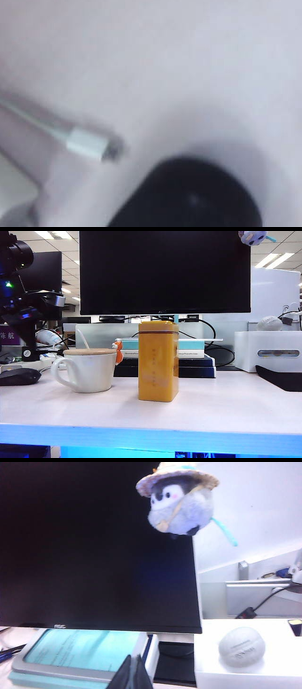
3D distance between point 15,217 and point 162,198: 8 cm.
3D distance between point 196,218 and point 212,71: 7 cm.
3D distance between point 167,165 and point 260,90: 5 cm.
point 15,217 camera range: 21 cm.
depth reading for point 260,90: 18 cm.
nearest to cam (point 212,71|point 196,218): Point 196,218.
depth reading for point 162,198: 17 cm.
